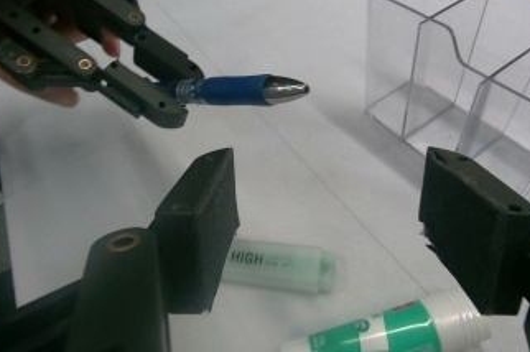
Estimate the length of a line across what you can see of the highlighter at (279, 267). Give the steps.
True span ≈ 2.4 cm
Edge pixels: (277, 288), (283, 244)
Span in the image = √((283 − 277)² + (288 − 244)²) = 44 px
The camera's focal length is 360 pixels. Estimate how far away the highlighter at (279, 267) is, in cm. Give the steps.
Depth = focal length × true span / span in the image = 360 × 2.4 / 44 = 19.6 cm
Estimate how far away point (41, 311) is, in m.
0.059
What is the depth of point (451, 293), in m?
0.169
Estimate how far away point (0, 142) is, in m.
0.311
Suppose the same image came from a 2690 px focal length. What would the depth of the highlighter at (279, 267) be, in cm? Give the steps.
Depth = focal length × true span / span in the image = 2690 × 2.4 / 44 = 146.7 cm
